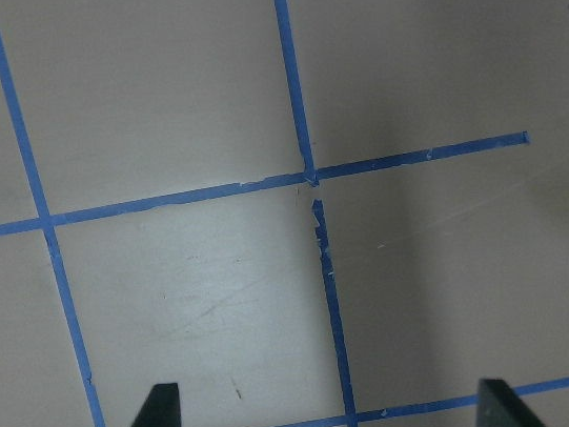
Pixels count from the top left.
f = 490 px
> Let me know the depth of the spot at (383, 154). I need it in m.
0.424
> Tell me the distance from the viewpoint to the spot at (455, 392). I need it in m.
0.464
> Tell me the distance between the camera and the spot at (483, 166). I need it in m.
0.425
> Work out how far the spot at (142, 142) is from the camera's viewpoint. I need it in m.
0.422
